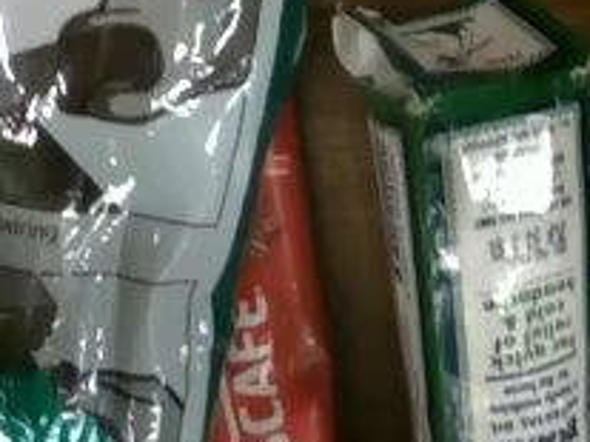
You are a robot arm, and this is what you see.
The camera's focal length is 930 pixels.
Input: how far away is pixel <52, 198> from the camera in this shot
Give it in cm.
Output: Approximately 13.1 cm.
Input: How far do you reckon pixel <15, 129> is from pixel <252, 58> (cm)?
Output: I'd say 3.5 cm.
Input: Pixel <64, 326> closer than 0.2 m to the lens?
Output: yes
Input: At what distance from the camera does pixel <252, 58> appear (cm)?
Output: About 13.4 cm.
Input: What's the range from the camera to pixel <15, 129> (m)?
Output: It's 0.127 m away.
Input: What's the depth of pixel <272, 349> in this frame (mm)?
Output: It's about 157 mm away.
